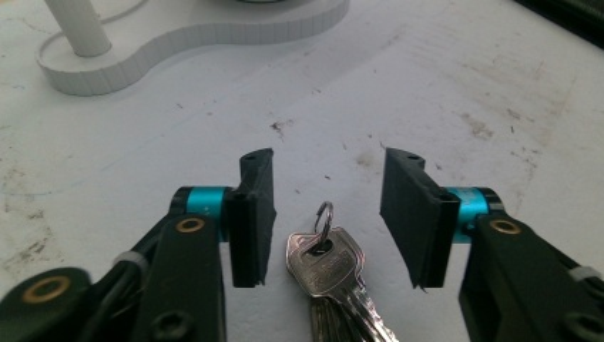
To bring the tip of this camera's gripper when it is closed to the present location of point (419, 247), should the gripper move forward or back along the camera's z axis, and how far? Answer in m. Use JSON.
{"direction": "back", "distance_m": 0.031}

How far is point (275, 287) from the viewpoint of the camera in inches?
4.63

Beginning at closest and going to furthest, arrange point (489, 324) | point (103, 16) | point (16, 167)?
point (489, 324) → point (16, 167) → point (103, 16)

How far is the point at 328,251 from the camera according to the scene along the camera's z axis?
12.1 cm

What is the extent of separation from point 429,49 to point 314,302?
0.204 metres

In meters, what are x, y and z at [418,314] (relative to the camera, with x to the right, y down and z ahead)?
(0.043, 0.053, 0.114)

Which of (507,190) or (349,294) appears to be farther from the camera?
(507,190)

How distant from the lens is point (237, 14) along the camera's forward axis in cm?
21.8

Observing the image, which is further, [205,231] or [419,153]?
[419,153]

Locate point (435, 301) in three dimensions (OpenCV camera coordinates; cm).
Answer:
(5.1, 5.0, 11.8)

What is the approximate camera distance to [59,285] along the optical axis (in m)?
0.053

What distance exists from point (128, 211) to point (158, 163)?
0.028 m

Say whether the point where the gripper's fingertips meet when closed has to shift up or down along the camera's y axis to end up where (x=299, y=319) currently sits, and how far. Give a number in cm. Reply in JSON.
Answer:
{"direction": "down", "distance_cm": 4.6}

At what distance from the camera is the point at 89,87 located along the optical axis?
174mm

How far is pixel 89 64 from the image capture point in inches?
6.81

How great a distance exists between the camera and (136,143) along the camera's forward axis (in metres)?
0.157

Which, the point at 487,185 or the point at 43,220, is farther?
the point at 487,185

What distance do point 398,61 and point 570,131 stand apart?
0.112 m

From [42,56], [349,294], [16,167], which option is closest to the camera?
[349,294]

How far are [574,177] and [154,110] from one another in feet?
0.752

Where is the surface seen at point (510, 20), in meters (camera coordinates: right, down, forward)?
(0.183, -0.132, 0.269)

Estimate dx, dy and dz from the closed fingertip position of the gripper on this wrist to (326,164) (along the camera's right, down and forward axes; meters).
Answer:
(0.003, -0.011, 0.042)

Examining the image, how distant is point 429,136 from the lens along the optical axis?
173 mm

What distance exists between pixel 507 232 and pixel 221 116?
146mm

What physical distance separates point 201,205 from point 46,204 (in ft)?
0.330

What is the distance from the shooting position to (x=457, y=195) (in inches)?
3.10

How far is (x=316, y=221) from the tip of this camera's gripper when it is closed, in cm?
2.6
